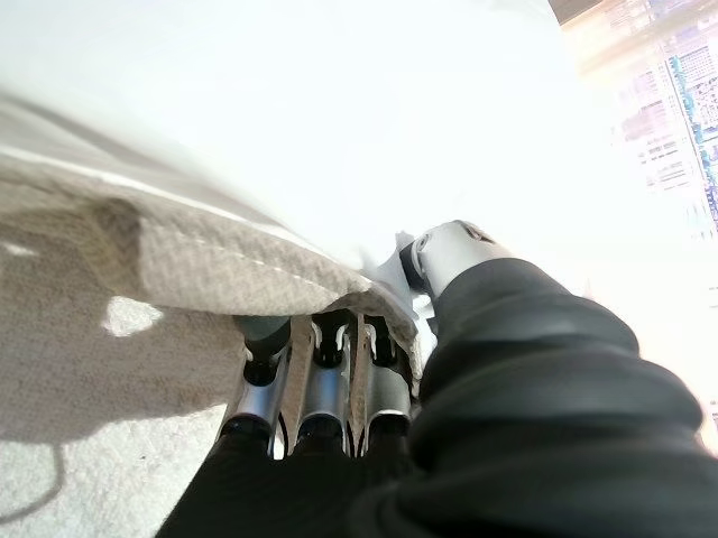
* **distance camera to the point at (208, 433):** 140 millimetres
